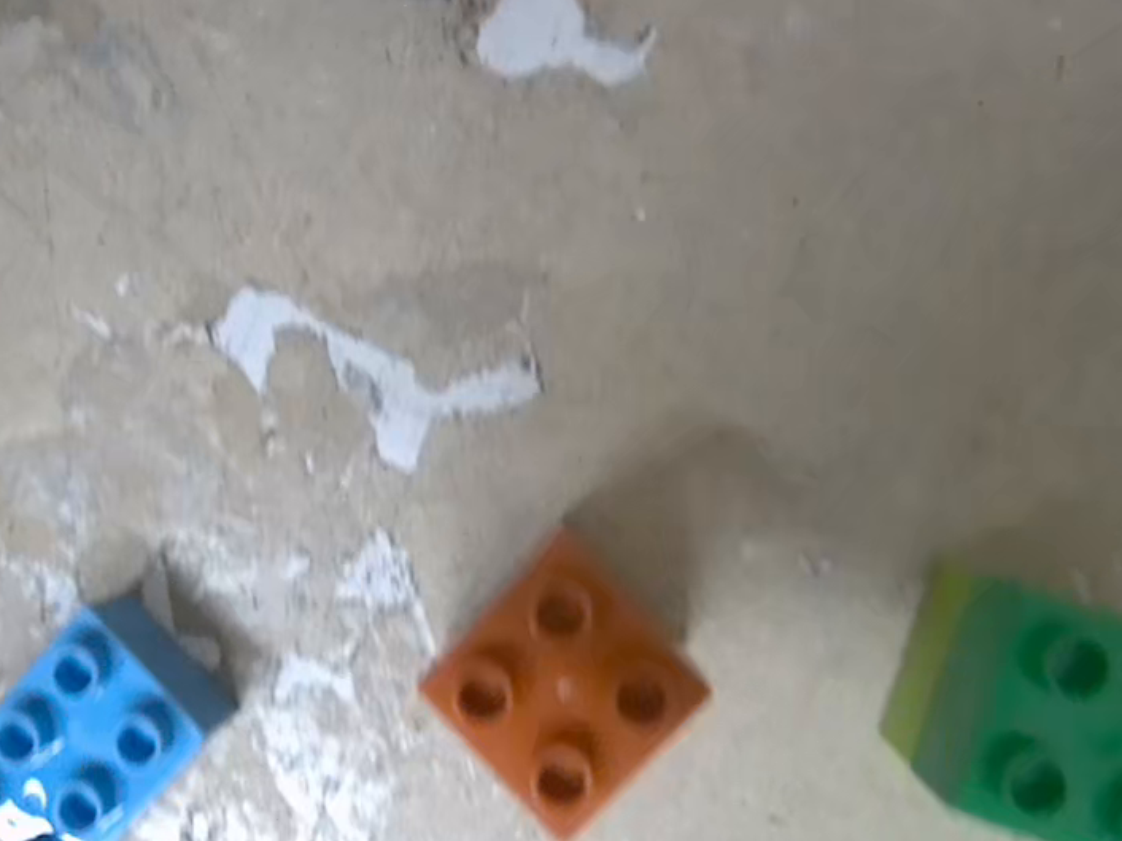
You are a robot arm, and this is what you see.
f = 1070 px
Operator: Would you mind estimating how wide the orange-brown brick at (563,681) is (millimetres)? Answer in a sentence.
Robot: To fit around the orange-brown brick at (563,681), the fingers should spread 32 mm.
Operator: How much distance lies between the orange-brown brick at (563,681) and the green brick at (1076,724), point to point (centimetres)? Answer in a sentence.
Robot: distance from the orange-brown brick at (563,681) to the green brick at (1076,724) is roughly 7.0 cm
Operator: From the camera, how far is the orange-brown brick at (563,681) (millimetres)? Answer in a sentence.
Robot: From where the picture was taken, the orange-brown brick at (563,681) is about 159 mm away.
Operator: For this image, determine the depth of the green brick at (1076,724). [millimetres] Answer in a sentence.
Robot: The range from the camera to the green brick at (1076,724) is 148 mm.
